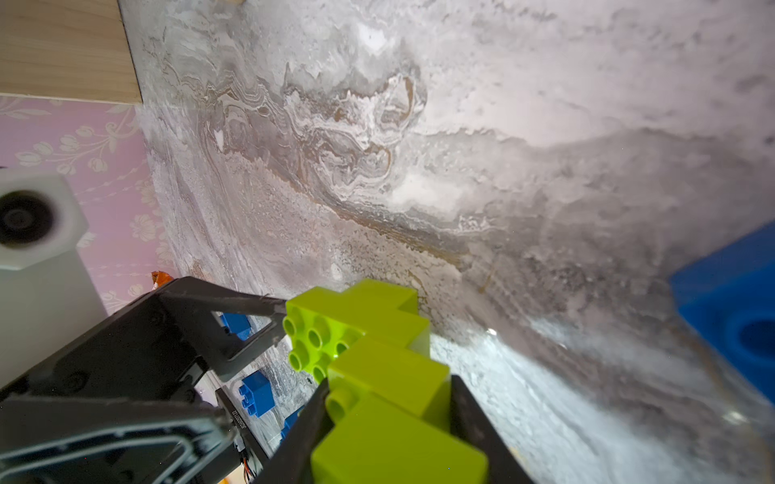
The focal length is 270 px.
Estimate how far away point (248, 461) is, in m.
0.418
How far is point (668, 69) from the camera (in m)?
0.062
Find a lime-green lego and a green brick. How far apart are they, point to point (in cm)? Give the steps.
Lime-green lego: at (378, 368), depth ≈ 8.0 cm
Green brick: at (329, 318), depth ≈ 10.9 cm
Difference across the image ≈ 2.1 cm
Depth difference = 10.9 - 8.0 = 2.9 cm
Distance = √(difference across the image² + depth difference²) = √(2.1² + 2.9²) = 3.6 cm
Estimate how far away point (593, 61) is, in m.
0.071
